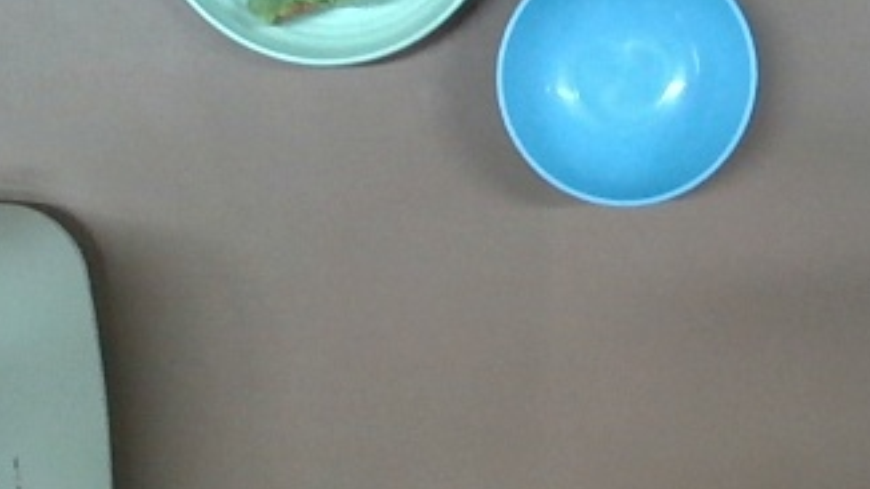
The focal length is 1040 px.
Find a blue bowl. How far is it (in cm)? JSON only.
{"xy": [628, 76], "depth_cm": 58.9}
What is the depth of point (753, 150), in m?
0.603
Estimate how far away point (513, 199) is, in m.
0.611
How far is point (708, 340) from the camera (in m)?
0.623
